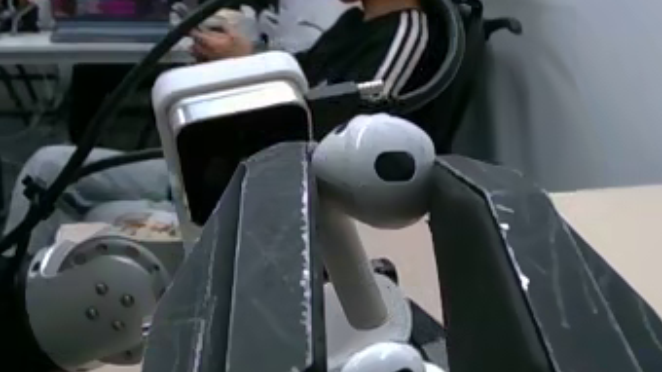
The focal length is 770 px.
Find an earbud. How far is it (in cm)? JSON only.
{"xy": [376, 160], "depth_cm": 9.8}
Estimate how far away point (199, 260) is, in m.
0.074
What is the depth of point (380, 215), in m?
0.099
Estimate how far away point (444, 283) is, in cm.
9.0
